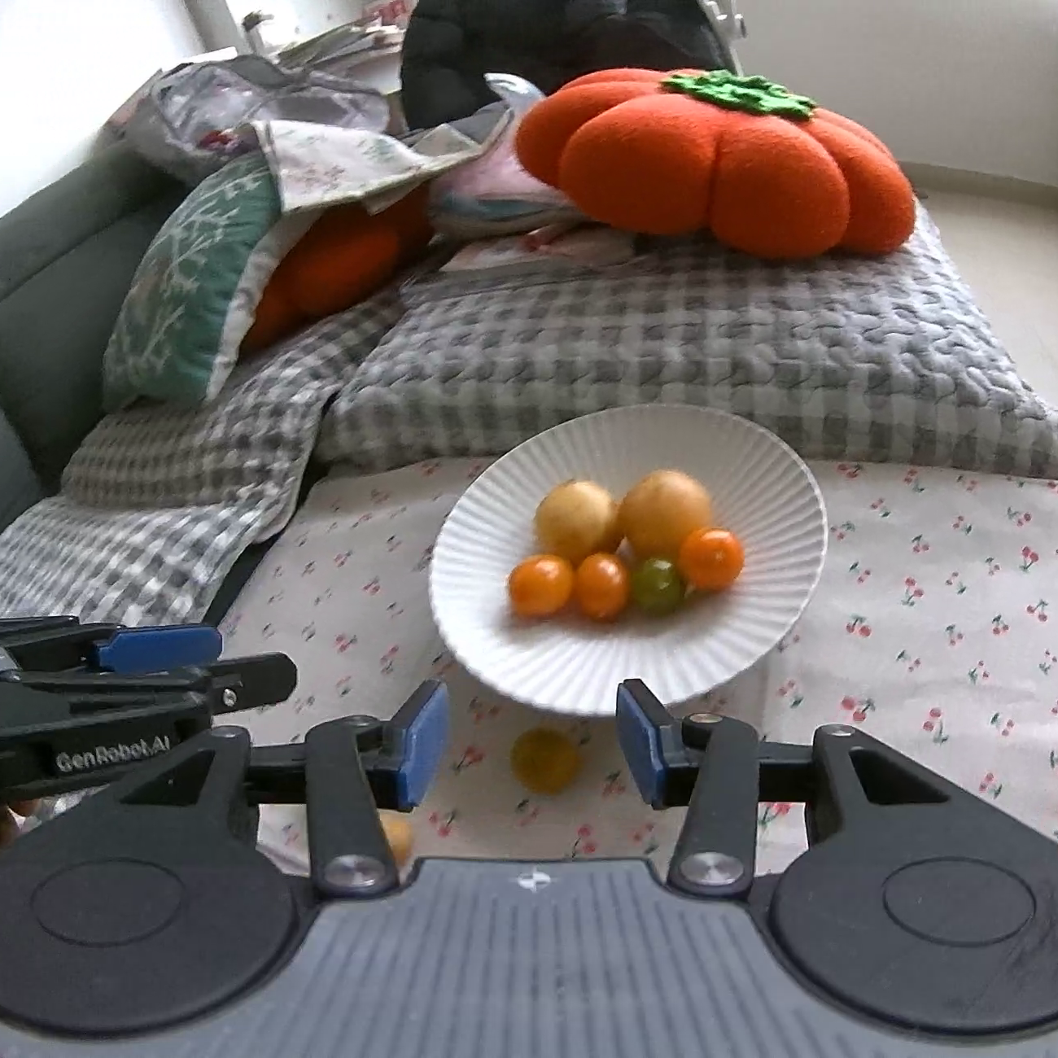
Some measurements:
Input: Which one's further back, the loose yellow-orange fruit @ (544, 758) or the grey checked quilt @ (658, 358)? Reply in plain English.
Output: As for the loose yellow-orange fruit @ (544, 758) and the grey checked quilt @ (658, 358), the farther away is the grey checked quilt.
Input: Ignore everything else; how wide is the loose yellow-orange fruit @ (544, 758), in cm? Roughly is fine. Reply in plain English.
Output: Width-wise, the loose yellow-orange fruit @ (544, 758) comes in at 3 cm.
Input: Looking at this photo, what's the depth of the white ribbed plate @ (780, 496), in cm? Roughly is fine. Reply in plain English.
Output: The white ribbed plate @ (780, 496) lies at roughly 30 cm from the camera.
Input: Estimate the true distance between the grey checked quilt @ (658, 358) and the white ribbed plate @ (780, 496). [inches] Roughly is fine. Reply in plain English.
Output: The vector from the grey checked quilt @ (658, 358) to the white ribbed plate @ (780, 496) has a length of 5 in.
